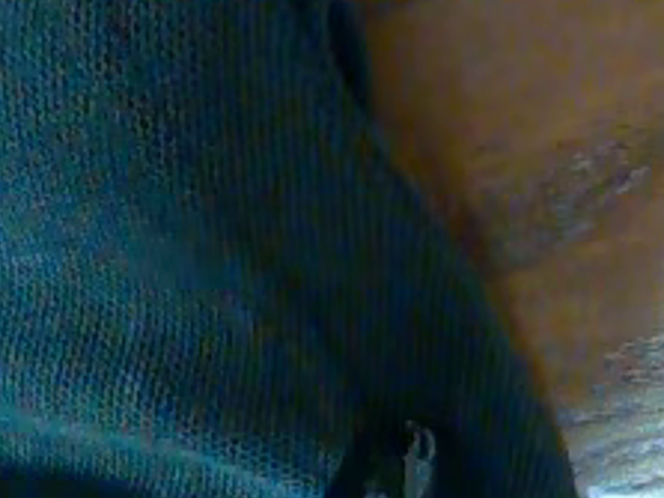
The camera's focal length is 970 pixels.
Tell me the distance between the camera and the point at <549, 305>. Answer in centimetres. Round it. Spell it out. nine centimetres
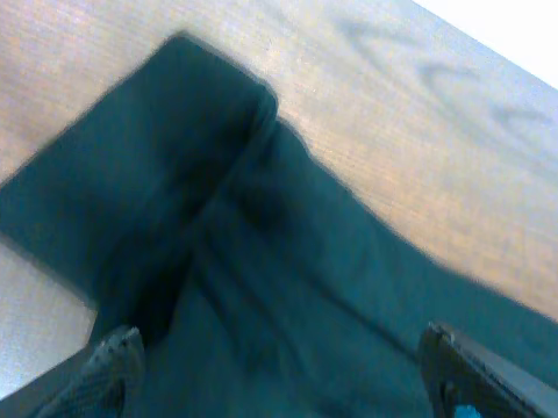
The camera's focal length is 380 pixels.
Tell me the distance between the camera and the point at <155, 230>. Answer in centimetres. Round it. Spell it out. twenty-two centimetres
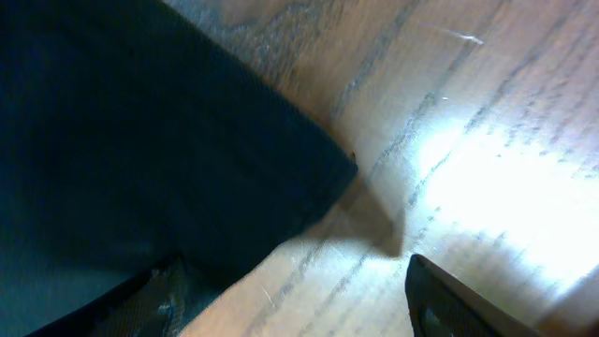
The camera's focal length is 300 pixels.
Tell me the distance between the camera and the point at <418, 142>. Answer in centimetres. Round it. Spell it out. nine centimetres
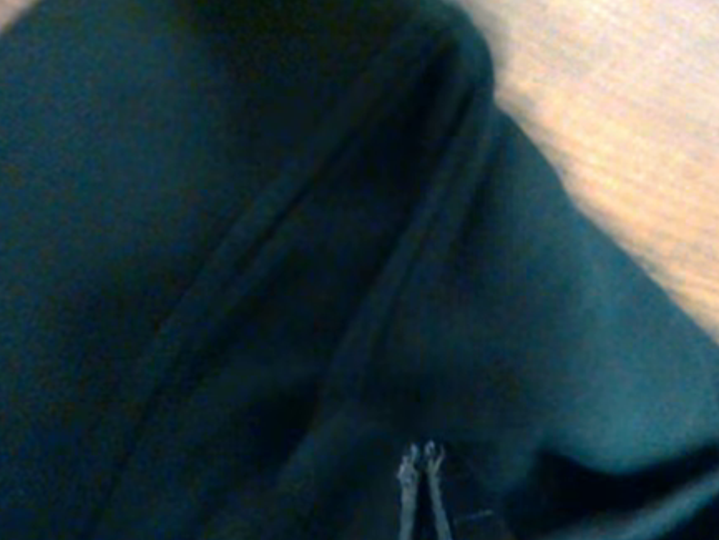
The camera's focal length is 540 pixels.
Tell me the distance between the camera and the point at <78, 200>. Answer in centimetres. Round it. Spell it out. twelve centimetres
